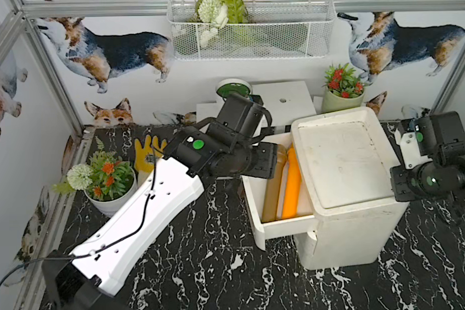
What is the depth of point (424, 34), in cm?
104.0
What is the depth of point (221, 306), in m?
0.866
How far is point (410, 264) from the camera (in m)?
0.926
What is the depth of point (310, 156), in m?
0.841
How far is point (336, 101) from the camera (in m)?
0.963
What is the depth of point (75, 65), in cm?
108.8
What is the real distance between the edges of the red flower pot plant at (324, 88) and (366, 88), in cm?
10.7
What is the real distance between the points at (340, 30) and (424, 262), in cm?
63.9
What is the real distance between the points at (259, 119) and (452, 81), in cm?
83.8
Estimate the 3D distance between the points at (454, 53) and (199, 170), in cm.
95.4
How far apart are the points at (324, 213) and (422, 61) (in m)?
0.653
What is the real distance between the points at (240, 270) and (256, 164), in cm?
37.3
